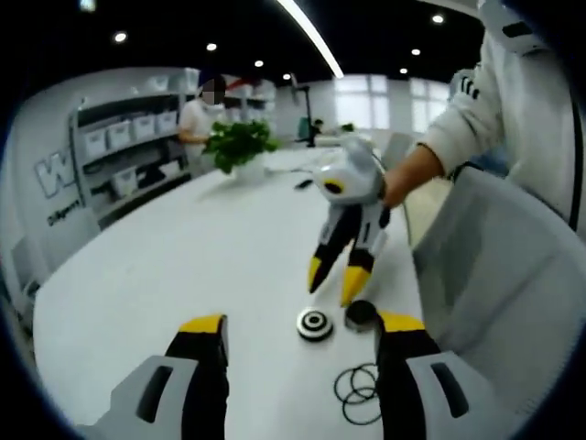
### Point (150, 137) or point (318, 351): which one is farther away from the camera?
Point (150, 137)

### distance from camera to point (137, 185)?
168.2 centimetres

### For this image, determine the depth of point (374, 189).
21.6 centimetres

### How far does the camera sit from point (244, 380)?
15.5 centimetres

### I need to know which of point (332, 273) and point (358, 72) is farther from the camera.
Point (358, 72)

